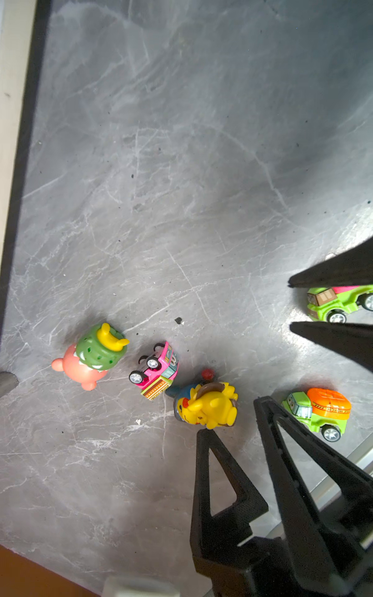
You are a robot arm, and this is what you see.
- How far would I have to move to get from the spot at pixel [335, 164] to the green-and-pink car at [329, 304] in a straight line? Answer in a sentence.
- They're about 10.2 centimeters apart.
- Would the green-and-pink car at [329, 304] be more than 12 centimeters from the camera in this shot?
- yes
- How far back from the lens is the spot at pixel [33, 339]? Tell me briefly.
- Roughly 24.1 centimeters.
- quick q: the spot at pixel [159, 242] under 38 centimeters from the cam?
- yes
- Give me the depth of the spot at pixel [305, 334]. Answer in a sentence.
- I'd say 8.1 centimeters.
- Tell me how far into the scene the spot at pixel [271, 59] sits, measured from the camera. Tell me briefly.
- Approximately 14.3 centimeters.
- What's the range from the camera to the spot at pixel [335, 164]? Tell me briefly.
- About 15.3 centimeters from the camera.
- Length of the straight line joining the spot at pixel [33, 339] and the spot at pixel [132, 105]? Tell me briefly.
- 24.4 centimeters
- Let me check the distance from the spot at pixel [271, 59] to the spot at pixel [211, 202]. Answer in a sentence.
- It comes to 9.5 centimeters.
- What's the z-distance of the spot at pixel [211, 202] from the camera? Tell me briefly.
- About 17.3 centimeters.
